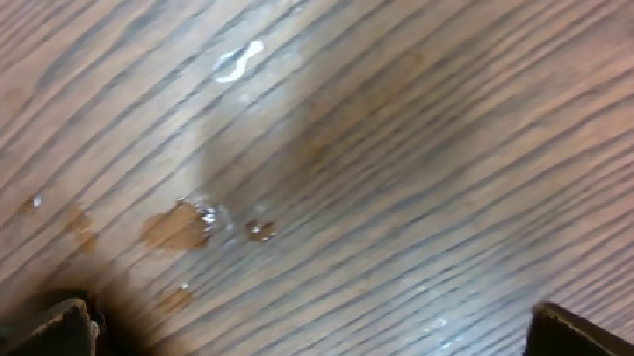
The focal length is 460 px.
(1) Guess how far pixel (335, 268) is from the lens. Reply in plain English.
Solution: About 194 millimetres.
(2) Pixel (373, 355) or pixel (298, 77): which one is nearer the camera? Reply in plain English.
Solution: Going with pixel (298, 77).
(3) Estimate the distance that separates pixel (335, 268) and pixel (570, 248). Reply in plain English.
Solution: roughly 98 millimetres
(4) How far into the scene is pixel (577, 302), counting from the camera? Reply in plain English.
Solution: Roughly 198 millimetres from the viewpoint.
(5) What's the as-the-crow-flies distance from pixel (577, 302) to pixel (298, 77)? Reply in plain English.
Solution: My estimate is 151 millimetres.
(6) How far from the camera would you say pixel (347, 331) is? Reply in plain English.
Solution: Close to 201 millimetres.
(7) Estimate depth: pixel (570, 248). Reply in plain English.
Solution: The camera is 192 millimetres from pixel (570, 248).
